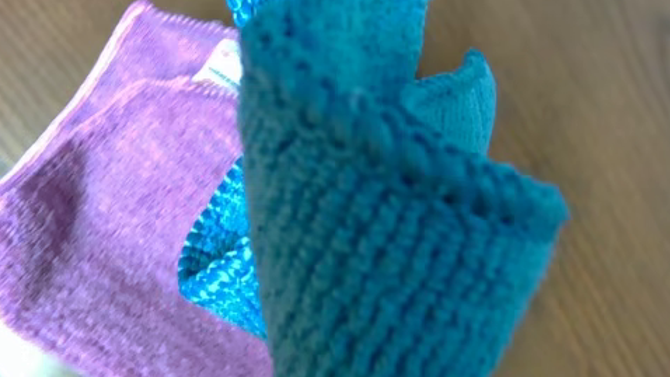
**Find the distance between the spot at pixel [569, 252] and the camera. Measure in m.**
about 0.331 m

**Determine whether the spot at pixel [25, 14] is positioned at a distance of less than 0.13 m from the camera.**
no

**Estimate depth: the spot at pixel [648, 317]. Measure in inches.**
about 13.9 in

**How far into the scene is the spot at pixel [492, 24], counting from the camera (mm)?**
about 319 mm

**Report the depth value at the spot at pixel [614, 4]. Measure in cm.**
about 35.4 cm

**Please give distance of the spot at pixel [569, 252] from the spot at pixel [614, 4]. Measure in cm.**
about 19.7 cm

